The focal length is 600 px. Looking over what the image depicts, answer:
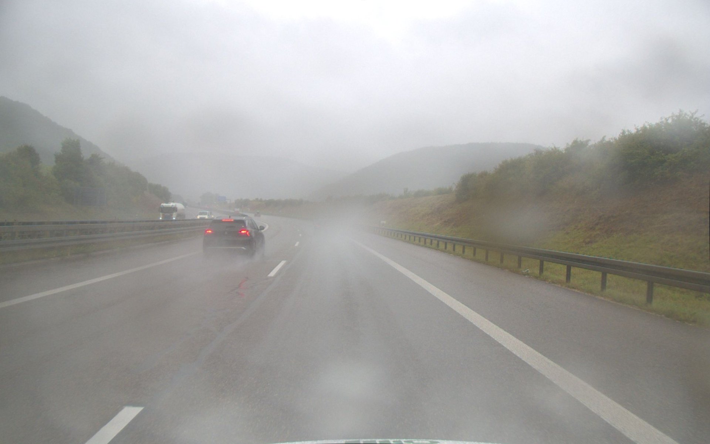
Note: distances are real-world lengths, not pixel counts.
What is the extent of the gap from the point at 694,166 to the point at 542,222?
29.6 feet

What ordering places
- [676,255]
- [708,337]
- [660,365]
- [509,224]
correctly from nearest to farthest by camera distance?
1. [660,365]
2. [708,337]
3. [676,255]
4. [509,224]

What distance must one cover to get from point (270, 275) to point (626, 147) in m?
19.8

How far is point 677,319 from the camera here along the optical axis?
978cm

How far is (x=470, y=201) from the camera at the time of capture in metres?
57.7

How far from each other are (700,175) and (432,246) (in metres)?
14.4

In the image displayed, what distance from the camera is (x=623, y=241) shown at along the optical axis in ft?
70.1

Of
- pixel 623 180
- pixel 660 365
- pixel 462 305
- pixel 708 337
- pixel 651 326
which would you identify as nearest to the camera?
pixel 660 365

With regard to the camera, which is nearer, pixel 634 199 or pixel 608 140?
pixel 634 199

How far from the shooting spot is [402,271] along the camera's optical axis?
1813 centimetres

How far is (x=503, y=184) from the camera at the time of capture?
159ft

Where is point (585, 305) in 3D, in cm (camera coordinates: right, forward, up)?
(415, 1105, -154)

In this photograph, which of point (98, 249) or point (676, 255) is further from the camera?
point (98, 249)

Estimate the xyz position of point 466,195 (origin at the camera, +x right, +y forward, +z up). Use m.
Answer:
(10.73, 60.43, 2.21)

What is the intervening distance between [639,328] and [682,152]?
19357 mm

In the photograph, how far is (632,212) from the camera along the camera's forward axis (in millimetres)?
23842

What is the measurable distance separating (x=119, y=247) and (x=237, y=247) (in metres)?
10.4

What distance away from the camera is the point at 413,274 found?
16899mm

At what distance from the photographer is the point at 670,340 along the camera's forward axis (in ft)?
25.3

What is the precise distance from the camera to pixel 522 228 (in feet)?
111

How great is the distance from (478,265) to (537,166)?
69.7 ft

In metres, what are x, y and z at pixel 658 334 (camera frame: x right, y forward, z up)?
(4.12, 8.27, -1.53)

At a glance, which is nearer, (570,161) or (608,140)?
(608,140)
